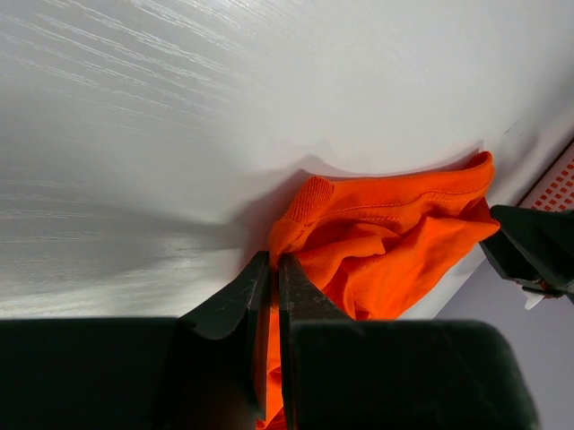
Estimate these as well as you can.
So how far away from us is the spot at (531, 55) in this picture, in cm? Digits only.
22.0
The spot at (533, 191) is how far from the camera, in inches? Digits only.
20.5
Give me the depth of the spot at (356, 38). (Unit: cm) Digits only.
11.6
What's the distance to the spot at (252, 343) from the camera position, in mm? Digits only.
76
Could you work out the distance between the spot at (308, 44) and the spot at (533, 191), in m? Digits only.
0.551
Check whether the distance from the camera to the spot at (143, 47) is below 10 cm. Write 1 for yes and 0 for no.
1
